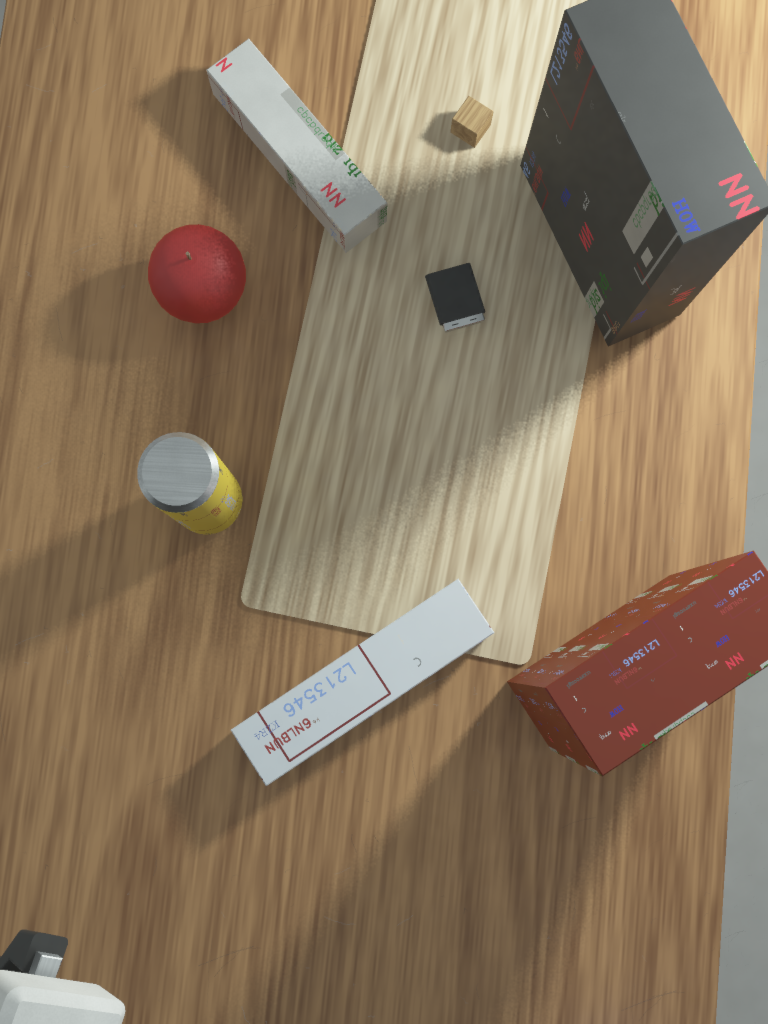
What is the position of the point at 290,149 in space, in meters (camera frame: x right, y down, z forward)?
(-0.071, -0.275, 0.848)

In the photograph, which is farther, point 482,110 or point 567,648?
point 482,110

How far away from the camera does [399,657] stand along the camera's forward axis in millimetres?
801

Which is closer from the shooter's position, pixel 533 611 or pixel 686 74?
pixel 686 74

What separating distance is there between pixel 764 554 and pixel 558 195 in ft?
3.22

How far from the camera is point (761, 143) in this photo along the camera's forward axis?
0.89 metres

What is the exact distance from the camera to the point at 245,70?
856mm

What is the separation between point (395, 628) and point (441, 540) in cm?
8.4

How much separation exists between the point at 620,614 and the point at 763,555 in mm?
956

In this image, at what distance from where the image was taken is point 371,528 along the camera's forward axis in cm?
84.9

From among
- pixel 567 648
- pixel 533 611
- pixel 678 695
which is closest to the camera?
pixel 678 695

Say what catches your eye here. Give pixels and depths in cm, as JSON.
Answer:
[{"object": "plug", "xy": [456, 297], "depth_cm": 86.4}, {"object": "can", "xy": [189, 483], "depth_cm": 72.0}]

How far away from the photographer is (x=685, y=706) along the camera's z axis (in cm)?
64.3

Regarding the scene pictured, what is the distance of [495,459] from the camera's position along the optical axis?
33.70 inches

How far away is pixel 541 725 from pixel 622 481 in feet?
0.66

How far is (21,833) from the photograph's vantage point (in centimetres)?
82.1

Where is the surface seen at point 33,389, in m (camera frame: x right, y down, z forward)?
(-0.271, -0.095, 0.865)

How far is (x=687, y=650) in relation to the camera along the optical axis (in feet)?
2.12
